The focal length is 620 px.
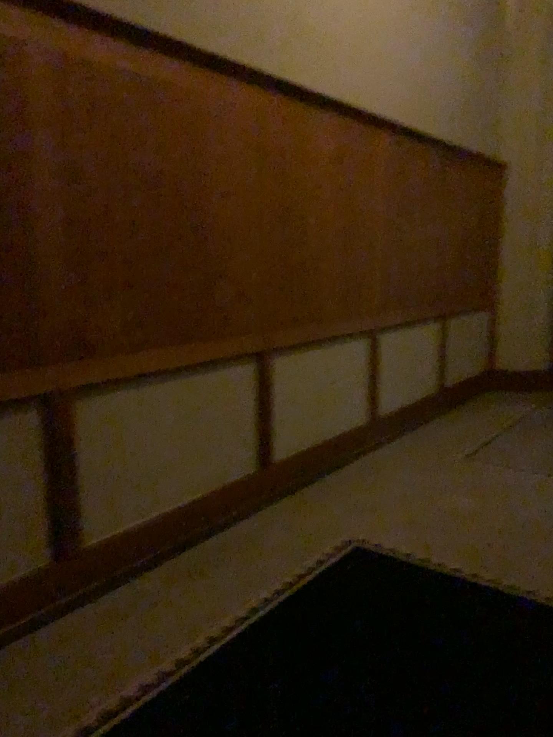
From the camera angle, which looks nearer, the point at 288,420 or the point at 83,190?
the point at 83,190

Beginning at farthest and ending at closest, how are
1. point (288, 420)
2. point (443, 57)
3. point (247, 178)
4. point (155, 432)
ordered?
point (443, 57) > point (288, 420) > point (247, 178) > point (155, 432)

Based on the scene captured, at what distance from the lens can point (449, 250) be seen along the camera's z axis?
4.92 meters

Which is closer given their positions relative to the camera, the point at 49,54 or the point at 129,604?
the point at 49,54

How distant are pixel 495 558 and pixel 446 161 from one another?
3.14 meters

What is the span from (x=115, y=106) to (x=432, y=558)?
230 cm

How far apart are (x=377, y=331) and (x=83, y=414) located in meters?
2.30

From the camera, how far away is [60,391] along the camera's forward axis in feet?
7.52

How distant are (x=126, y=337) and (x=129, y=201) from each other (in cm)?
54

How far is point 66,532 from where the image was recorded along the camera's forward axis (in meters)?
2.37

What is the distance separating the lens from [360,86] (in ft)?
12.0

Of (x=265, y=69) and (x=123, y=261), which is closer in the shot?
(x=123, y=261)

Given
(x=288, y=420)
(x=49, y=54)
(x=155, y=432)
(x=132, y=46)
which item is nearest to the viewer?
(x=49, y=54)

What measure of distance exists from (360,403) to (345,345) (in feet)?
1.50

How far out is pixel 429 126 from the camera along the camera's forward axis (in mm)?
4430

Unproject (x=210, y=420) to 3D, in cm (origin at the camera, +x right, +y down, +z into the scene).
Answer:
(-31, 29, 298)

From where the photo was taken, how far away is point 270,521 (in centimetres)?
315

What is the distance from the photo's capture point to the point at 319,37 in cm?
336

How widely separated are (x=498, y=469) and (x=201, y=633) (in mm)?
2348

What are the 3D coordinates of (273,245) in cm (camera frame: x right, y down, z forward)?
(-1, -59, 317)

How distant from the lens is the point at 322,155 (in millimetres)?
3434

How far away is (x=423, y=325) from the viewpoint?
15.4 feet

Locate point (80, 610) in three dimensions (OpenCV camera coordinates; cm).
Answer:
(-75, 96, 238)
